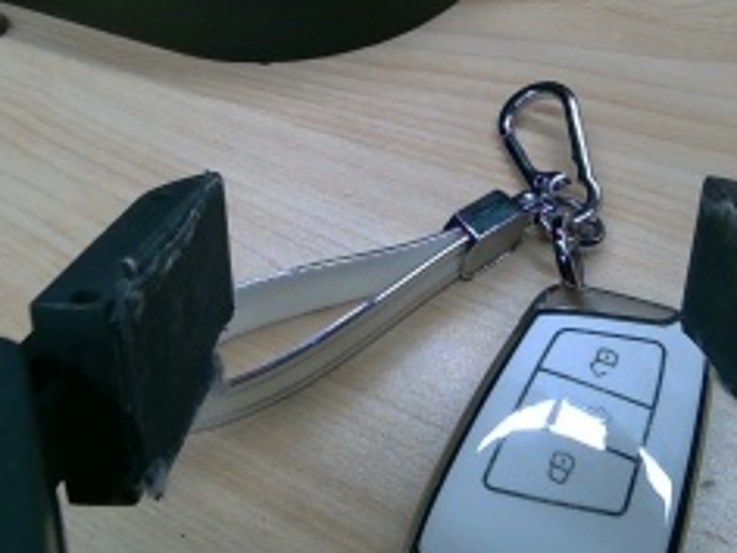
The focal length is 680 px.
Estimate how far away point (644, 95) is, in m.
0.19
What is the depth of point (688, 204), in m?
0.17
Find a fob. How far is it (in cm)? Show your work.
Pixel: (560, 485)
Opposite edges: (462, 418), (695, 465)
Size in the image = √((695 − 462)² + (465 − 418)²) = 238 px
Real size ≈ 3.9 cm
Depth = focal length × real size / size in the image = 680 × 3.9 / 238 = 11.1 cm
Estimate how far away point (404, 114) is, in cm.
19.3
